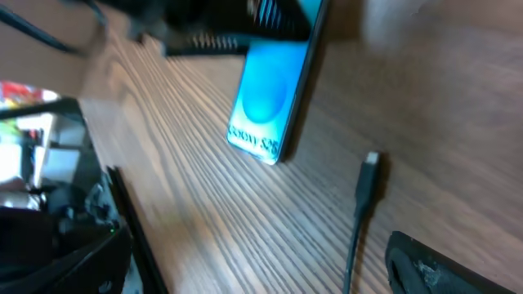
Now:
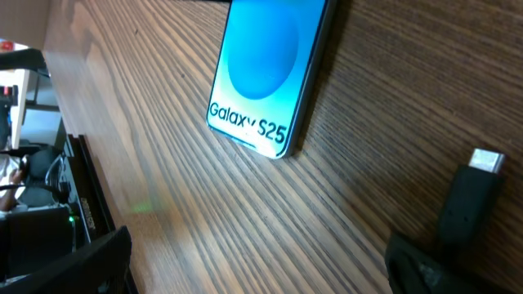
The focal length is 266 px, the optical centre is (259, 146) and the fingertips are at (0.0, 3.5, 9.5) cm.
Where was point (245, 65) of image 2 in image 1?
[254, 101]
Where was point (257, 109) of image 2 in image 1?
[261, 130]
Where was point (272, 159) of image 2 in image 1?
[270, 165]
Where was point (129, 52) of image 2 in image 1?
[160, 100]
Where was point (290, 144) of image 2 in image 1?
[280, 155]
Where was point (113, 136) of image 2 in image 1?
[145, 164]
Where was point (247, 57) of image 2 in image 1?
[255, 95]
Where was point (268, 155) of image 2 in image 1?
[267, 162]
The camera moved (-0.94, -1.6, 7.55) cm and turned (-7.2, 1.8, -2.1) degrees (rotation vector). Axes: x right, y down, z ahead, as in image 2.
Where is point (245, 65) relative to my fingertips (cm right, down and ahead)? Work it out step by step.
In image 1: (254, 101)
Lens distortion: small
With the camera's turn undone = (254, 101) rotated by (7.2, -1.8, 2.1) degrees = (248, 65)
Parallax in x = 248 - 245 = 3 px, too small to triangulate
Estimated depth ~ 14.5 cm
Right of the camera = (x - centre x) * depth / focal length = (245 - 259) * 14.5 / 266 = -0.8 cm
Down from the camera = (y - centre y) * depth / focal length = (65 - 146) * 14.5 / 266 = -4.4 cm
Offset = (right, down, depth) - fingertips = (-0.8, -4.4, 14.5) - (0.0, 3.5, 9.5) = (-0.8, -7.9, 5.0) cm
If I closed now, would that point be between the fingertips? no
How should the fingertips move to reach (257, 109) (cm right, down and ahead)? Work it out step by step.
In image 1: (261, 130)
Lens distortion: small, but the parallax is too slight for a reliable depth
Estimated depth ~ 13.9 cm
Right of the camera = (x - centre x) * depth / focal length = (257 - 259) * 13.9 / 266 = -0.1 cm
Down from the camera = (y - centre y) * depth / focal length = (109 - 146) * 13.9 / 266 = -1.9 cm
Offset = (right, down, depth) - fingertips = (-0.1, -1.9, 13.9) - (0.0, 3.5, 9.5) = (-0.1, -5.4, 4.4) cm
If I closed now, would that point be between the fingertips? no
